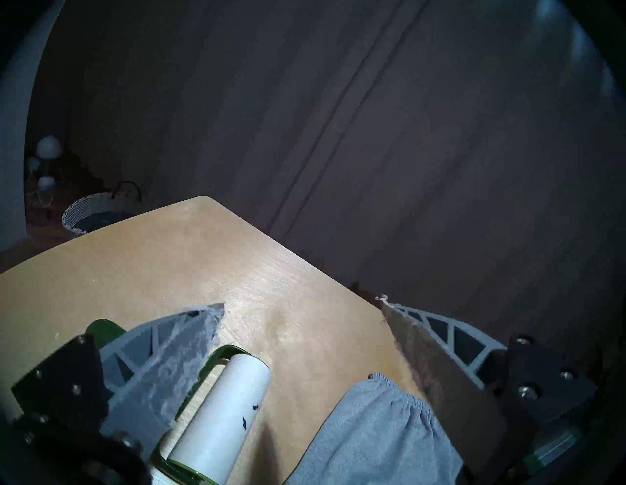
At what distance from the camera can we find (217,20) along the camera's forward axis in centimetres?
86.1

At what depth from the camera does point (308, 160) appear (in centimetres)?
100.2

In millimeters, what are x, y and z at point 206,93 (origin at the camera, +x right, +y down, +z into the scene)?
(-464, -665, 990)

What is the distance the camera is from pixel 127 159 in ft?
3.946

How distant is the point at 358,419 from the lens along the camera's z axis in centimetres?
24.4

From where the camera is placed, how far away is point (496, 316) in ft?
3.304

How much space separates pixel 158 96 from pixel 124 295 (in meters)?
1.246

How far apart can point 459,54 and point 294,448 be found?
118.7 centimetres

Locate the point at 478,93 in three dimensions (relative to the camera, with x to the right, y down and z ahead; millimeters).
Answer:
(634, -554, 765)

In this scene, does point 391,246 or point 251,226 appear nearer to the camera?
point 251,226

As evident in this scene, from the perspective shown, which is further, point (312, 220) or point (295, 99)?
point (312, 220)

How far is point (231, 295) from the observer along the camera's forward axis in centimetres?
30.7

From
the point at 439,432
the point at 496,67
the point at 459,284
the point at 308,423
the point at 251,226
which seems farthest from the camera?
the point at 459,284

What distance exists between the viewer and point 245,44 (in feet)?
2.893

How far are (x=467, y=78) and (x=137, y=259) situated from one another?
113.1cm

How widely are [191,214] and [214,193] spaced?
821 mm

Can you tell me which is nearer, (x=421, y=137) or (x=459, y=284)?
(x=421, y=137)

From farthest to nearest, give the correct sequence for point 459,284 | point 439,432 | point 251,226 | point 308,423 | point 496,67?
point 459,284
point 496,67
point 251,226
point 439,432
point 308,423

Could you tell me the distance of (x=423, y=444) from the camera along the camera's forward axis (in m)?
0.242

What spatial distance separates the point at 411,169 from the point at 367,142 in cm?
21.0

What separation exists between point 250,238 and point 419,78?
87.9 centimetres

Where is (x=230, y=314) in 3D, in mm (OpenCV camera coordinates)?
(-96, 89, 282)

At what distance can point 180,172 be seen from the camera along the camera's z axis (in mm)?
1150
